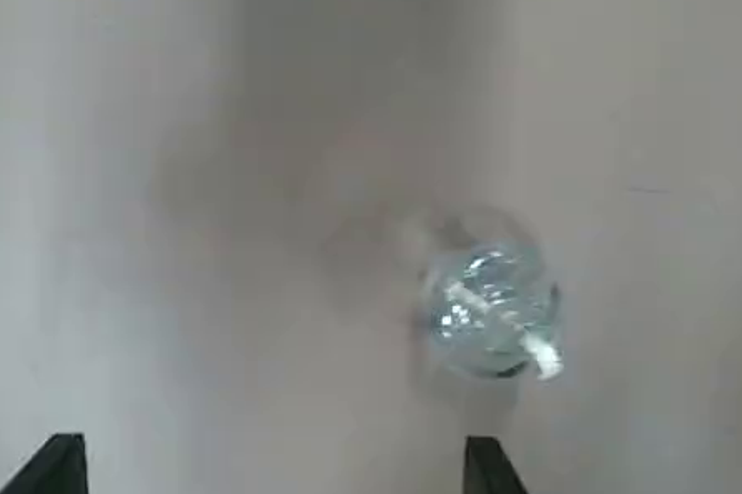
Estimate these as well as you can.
The straight-line distance between the gripper tips and the lamp near column 493, row 310 is 9.8 inches.
